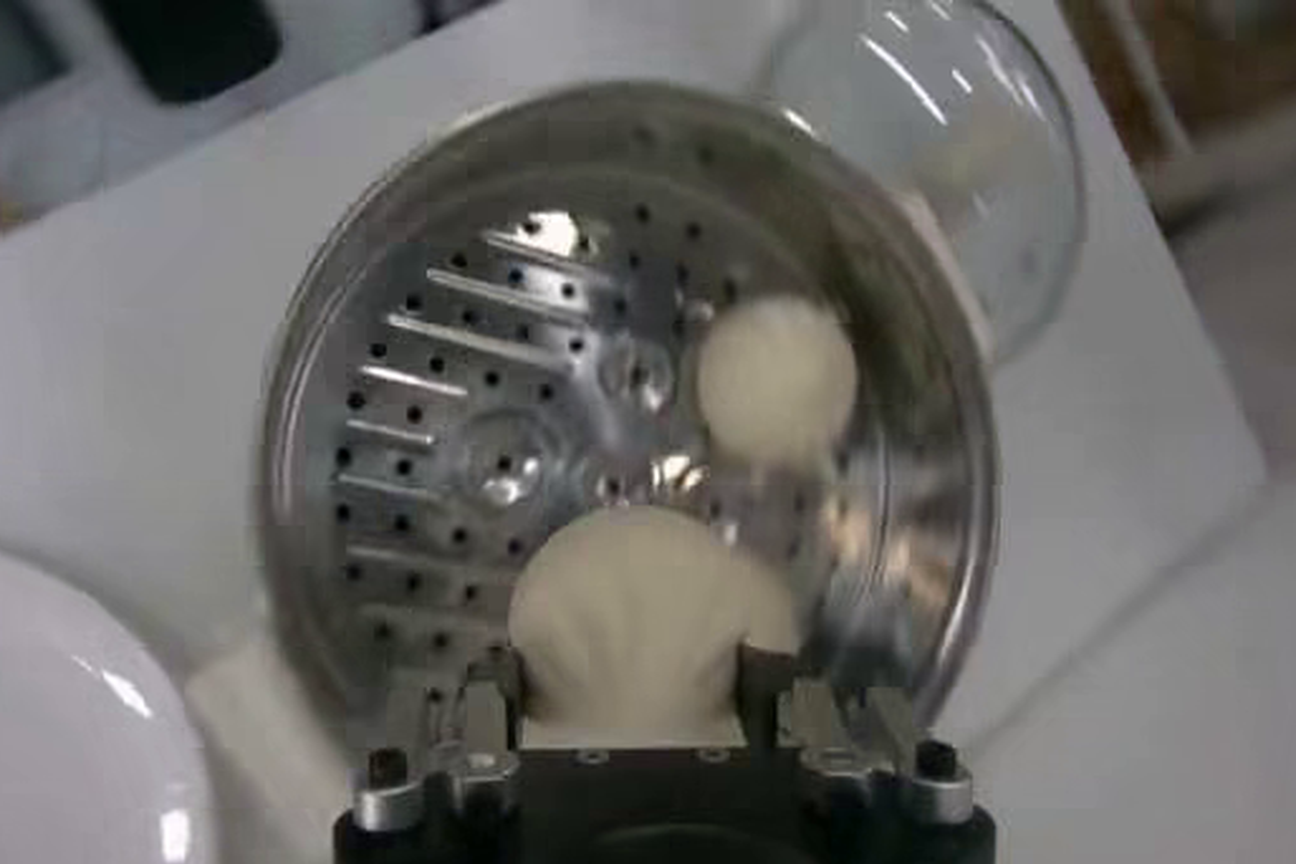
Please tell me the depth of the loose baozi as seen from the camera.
Its depth is about 14.0 inches.

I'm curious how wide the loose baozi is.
Maybe 2.8 inches.

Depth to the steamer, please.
About 14.0 inches.

